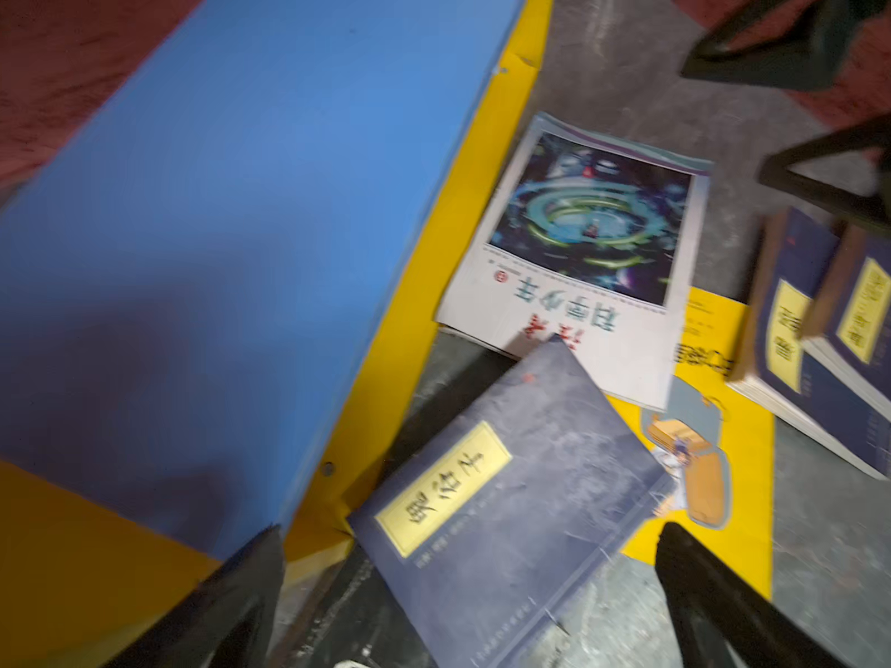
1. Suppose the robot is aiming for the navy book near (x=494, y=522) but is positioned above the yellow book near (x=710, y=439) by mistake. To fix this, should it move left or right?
left
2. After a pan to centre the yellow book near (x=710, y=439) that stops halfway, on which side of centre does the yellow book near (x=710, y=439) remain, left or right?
right
